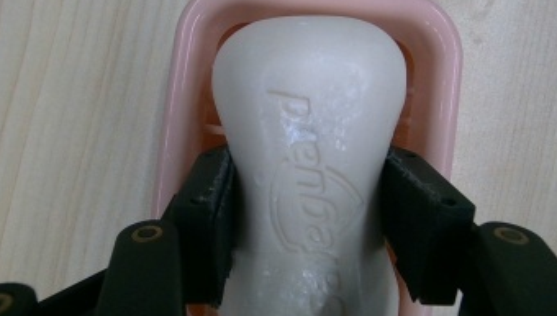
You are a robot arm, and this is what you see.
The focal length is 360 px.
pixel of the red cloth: Not found.
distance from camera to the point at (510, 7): 0.131 m.
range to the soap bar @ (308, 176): 0.075 m.
